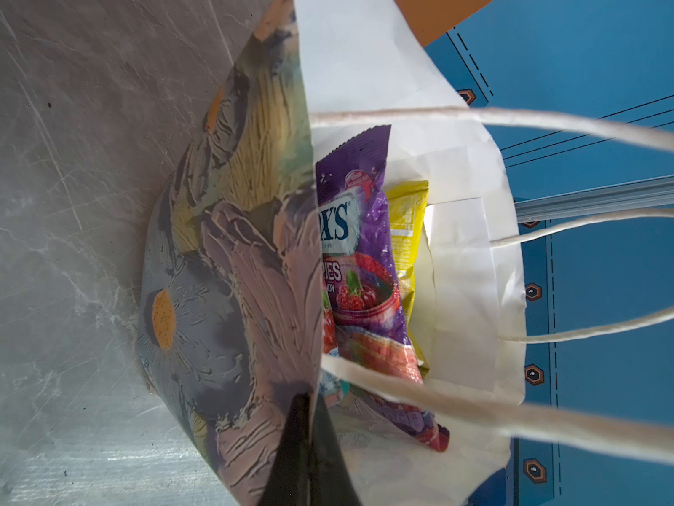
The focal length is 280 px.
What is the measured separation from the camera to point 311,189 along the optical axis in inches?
3.02

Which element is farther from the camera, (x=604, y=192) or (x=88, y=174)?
(x=604, y=192)

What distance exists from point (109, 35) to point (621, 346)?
106.9 centimetres

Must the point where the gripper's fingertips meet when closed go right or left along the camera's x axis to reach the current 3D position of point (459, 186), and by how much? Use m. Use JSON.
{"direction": "right", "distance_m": 0.089}

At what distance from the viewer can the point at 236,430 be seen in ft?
0.38

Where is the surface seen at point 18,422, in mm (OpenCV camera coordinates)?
(-241, 121, 194)

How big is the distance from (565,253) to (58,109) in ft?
3.52

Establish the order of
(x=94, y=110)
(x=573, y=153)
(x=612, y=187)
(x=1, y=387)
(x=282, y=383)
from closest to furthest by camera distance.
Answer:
(x=282, y=383) < (x=1, y=387) < (x=94, y=110) < (x=573, y=153) < (x=612, y=187)

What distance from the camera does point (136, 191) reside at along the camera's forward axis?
256mm

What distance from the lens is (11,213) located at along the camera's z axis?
19.6 cm

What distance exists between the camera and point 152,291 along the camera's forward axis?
0.18 meters

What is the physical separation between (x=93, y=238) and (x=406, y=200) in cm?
26.7

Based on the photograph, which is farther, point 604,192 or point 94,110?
point 604,192

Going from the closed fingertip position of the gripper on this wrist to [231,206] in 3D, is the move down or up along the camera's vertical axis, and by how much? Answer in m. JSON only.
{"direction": "up", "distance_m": 0.066}

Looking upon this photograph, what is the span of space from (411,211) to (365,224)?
0.08m

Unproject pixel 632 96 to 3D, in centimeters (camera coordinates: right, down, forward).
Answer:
(49.2, -24.6, 52.2)

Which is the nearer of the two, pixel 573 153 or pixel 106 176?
pixel 106 176

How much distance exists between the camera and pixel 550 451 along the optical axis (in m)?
0.74

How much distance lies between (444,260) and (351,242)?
115mm

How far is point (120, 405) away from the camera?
0.24 meters

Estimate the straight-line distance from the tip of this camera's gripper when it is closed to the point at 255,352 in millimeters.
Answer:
28

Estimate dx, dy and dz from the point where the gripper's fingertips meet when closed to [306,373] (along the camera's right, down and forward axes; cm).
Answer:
(-0.1, -1.4, -0.8)

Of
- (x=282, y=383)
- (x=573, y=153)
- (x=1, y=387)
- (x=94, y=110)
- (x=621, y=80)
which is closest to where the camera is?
(x=282, y=383)

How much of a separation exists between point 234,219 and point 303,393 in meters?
0.06

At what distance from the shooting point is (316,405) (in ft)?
0.28

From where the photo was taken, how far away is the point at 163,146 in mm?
275

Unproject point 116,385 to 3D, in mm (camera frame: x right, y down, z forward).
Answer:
(-198, 111, 238)
